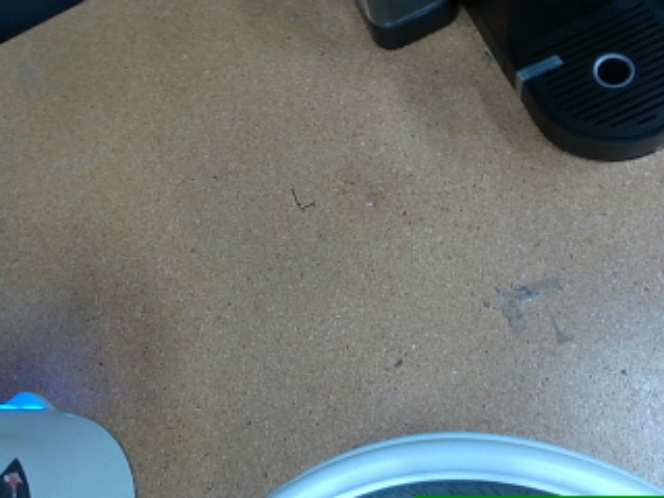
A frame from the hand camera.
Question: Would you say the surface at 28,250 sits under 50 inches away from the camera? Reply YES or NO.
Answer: YES

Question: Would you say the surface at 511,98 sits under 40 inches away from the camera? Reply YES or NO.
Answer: YES

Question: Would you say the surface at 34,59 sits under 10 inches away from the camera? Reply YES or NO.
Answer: NO

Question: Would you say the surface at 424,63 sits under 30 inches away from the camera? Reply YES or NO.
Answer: YES

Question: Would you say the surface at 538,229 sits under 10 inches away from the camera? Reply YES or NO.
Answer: NO

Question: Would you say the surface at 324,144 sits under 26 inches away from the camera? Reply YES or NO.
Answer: YES

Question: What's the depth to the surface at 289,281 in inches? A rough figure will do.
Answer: 20 inches

